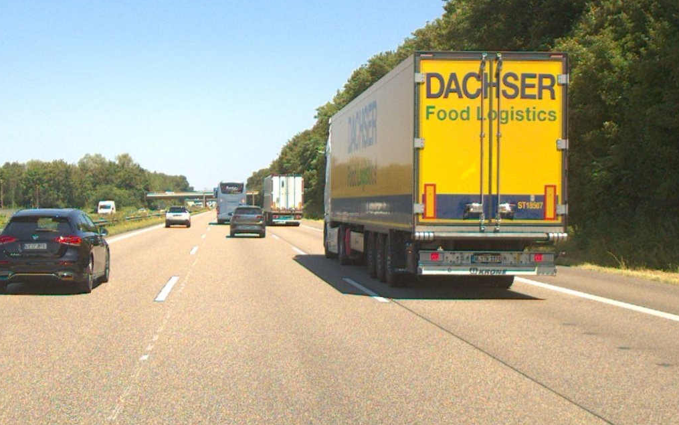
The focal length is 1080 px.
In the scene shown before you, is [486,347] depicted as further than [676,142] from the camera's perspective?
No

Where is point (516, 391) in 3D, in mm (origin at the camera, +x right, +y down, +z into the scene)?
(1491, 1446, 9396)

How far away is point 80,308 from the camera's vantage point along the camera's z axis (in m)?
16.2

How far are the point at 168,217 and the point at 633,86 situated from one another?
46.2m

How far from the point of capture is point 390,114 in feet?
68.7

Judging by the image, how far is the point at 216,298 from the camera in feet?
59.0

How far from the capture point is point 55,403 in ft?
27.3

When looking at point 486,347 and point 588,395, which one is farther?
point 486,347

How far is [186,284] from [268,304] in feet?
15.2

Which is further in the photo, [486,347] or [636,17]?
[636,17]

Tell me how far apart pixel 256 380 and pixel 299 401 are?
1.05 m

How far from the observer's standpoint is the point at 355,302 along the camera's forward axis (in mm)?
17535

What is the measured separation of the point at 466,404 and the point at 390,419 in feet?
3.04

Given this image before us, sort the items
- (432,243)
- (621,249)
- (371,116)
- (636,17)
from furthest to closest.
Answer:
(636,17), (621,249), (371,116), (432,243)

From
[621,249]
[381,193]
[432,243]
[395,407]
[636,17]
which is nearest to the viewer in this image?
[395,407]

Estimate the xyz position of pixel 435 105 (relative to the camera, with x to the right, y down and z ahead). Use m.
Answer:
(1.47, -1.58, 16.90)

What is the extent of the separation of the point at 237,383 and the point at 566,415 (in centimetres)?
283

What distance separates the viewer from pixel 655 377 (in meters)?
10.1

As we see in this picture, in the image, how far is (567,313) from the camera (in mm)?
16037

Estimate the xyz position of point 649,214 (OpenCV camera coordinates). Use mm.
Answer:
(9720, 49, 35162)

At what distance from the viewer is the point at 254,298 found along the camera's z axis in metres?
18.1

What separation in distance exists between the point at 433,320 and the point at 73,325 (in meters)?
4.89

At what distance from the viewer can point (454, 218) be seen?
56.7 ft
